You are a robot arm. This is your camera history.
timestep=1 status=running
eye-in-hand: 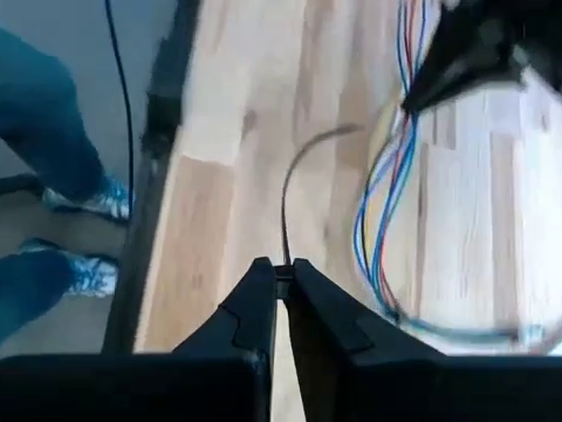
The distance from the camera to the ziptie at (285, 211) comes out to 0.320 metres.
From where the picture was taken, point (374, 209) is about 0.351 metres away.
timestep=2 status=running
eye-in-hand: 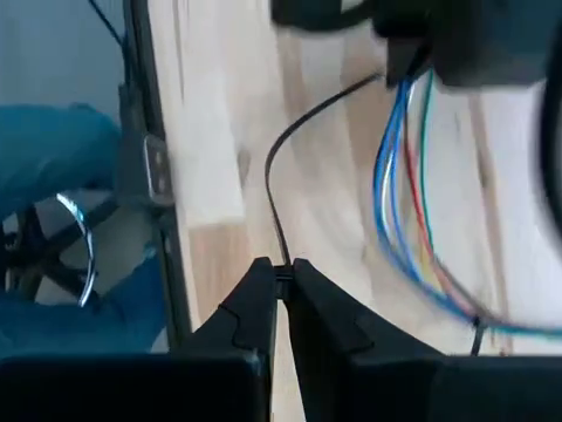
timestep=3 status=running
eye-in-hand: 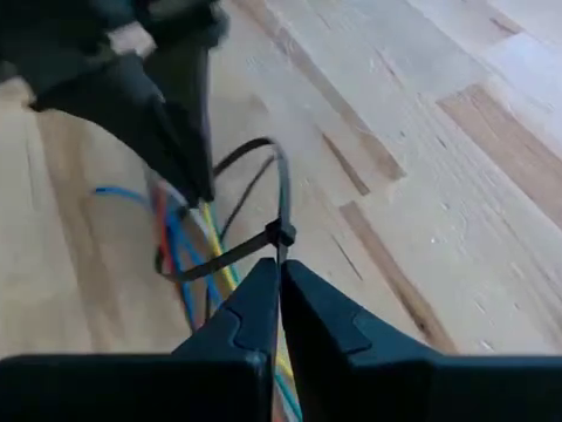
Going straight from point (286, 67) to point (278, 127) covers 0.050 metres.
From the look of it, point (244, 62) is 0.250 metres from the camera.
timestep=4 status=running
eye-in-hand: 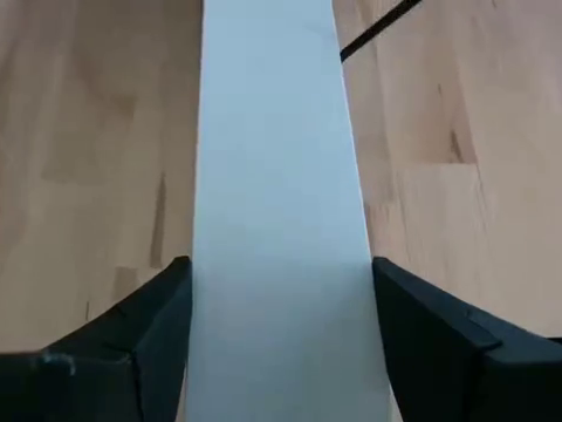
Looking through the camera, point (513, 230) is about 0.189 metres away.
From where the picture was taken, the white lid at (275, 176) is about 0.117 metres away.
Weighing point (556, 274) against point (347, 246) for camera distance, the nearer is point (347, 246).
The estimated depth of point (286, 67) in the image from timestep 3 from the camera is 0.247 metres.
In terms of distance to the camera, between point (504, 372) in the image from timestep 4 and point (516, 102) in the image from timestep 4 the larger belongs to point (516, 102) in the image from timestep 4.
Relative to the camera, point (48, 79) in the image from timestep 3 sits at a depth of 0.127 metres.
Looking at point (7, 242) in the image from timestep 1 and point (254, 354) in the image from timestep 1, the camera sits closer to point (254, 354) in the image from timestep 1.
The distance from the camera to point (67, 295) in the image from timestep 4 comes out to 0.159 metres.
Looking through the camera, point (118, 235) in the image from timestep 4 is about 0.170 metres away.
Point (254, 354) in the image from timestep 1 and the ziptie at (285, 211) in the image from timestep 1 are 0.264 metres apart.
